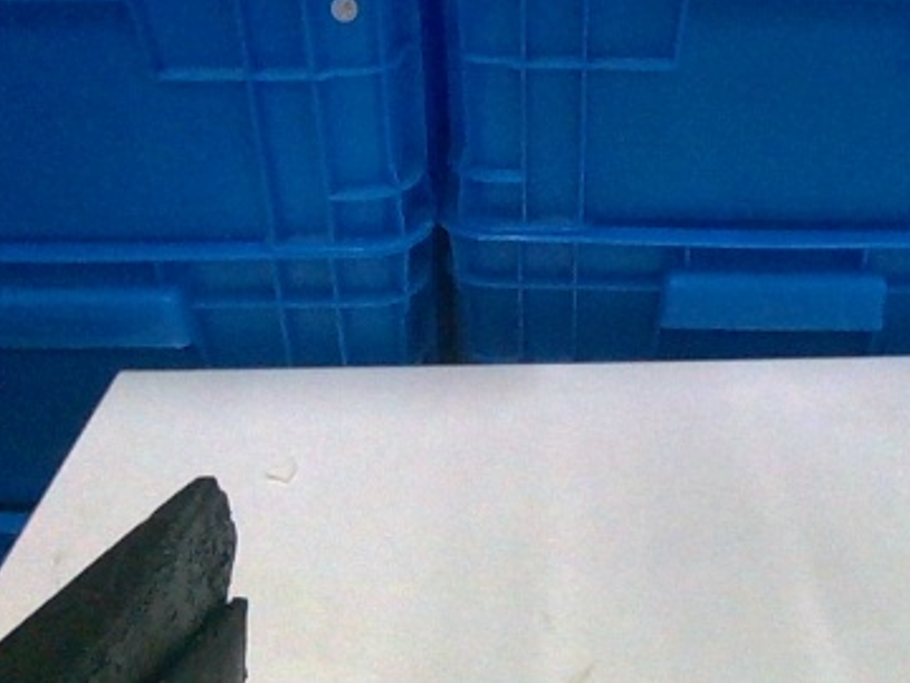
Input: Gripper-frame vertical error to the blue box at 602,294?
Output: down: 18.3 cm
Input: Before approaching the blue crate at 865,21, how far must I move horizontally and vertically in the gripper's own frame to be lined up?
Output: right: 11.9 cm; down: 5.1 cm
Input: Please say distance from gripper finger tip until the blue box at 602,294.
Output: 39.4 cm
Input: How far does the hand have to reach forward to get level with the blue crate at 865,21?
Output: 35.0 cm
